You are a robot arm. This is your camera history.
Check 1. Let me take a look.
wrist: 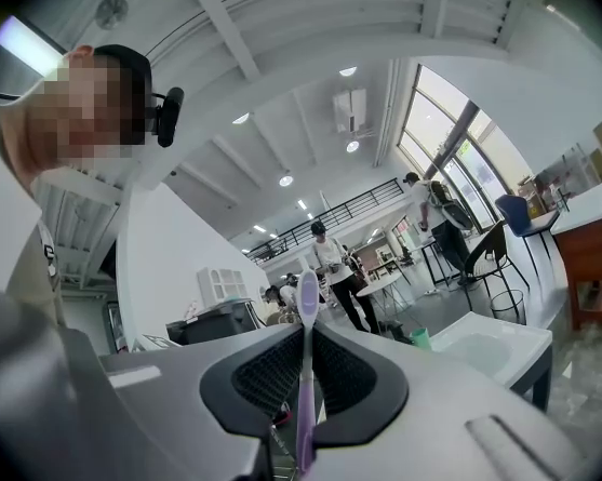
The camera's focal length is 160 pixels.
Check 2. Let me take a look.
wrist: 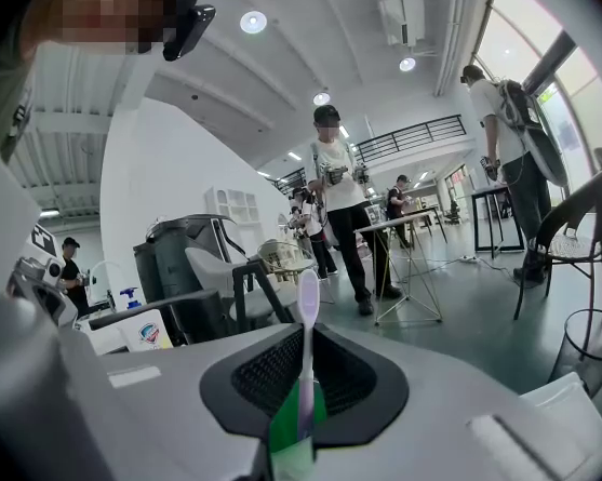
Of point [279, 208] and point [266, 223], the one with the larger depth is point [279, 208].
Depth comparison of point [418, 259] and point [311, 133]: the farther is point [311, 133].
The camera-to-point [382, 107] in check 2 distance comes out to 4.69 metres.
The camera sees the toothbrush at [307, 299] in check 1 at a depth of 0.11 metres.
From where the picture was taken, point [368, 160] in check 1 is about 6.68 metres away.
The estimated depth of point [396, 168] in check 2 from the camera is 4.64 metres.
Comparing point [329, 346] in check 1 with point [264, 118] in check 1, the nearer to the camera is point [329, 346] in check 1.
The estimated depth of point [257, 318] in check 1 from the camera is 1.43 metres.
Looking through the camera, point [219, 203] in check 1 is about 6.76 metres away.
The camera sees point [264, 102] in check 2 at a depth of 4.79 metres.
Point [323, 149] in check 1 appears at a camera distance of 6.20 metres.
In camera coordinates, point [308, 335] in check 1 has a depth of 0.10 metres.
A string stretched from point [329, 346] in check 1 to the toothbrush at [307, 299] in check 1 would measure 0.03 metres.
